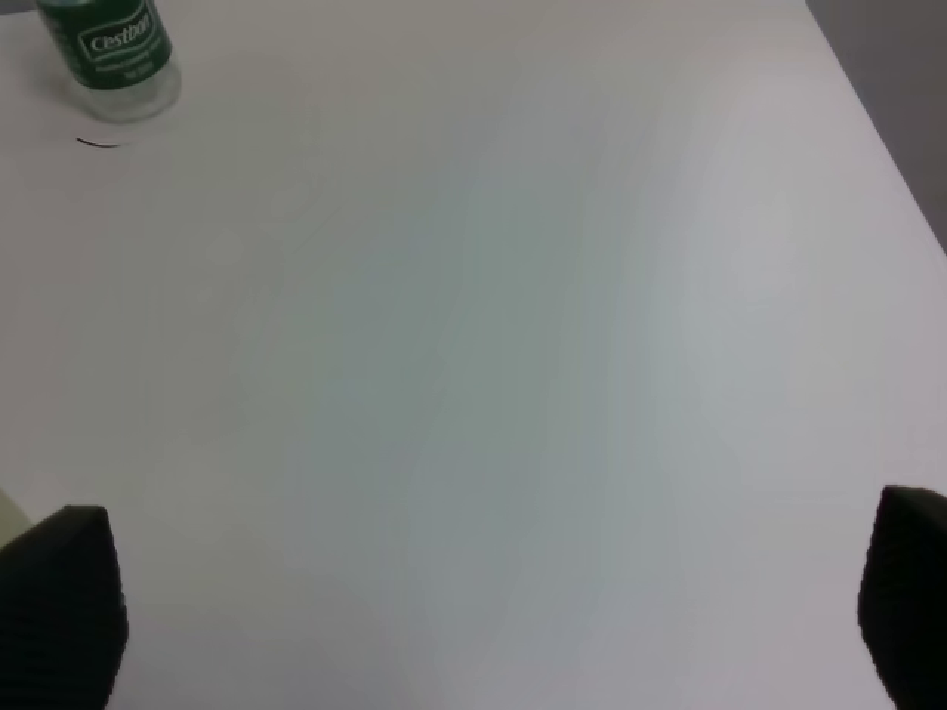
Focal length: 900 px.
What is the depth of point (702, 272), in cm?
43.9
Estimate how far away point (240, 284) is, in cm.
42.0
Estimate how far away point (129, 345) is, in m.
0.397
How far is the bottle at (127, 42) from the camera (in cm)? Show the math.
Actual span ≈ 5.4 cm
Endpoints: (67, 70), (164, 26)
Span in the image = √((164 − 67)² + (70 − 26)²) = 107 px
Distance = focal length × actual span ÷ span in the image = 900 × 5.4 ÷ 107 = 45.4 cm
